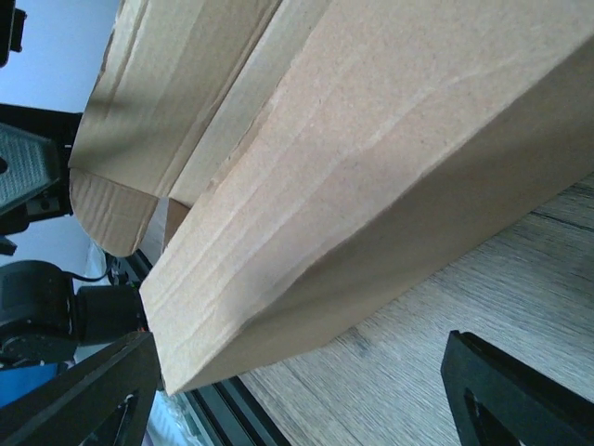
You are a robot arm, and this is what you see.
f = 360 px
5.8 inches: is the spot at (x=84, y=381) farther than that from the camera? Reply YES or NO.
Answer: NO.
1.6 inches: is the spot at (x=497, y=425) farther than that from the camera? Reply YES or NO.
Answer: YES.
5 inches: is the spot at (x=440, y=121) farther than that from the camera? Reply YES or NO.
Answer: NO.
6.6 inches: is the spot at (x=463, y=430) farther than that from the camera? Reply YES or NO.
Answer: NO.
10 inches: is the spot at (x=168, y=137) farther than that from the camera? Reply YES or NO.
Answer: NO.
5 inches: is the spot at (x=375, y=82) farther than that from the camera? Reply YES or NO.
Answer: NO.
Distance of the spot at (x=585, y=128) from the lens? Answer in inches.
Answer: Roughly 3.3 inches.
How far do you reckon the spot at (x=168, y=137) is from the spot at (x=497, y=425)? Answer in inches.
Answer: Roughly 6.5 inches.
